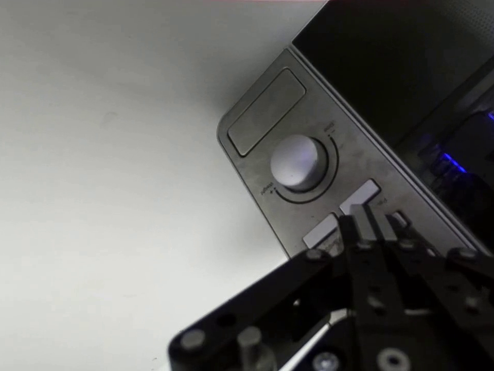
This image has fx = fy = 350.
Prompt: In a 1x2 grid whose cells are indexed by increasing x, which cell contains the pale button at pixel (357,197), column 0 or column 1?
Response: column 1

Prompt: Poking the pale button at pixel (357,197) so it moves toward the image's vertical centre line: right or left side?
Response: right

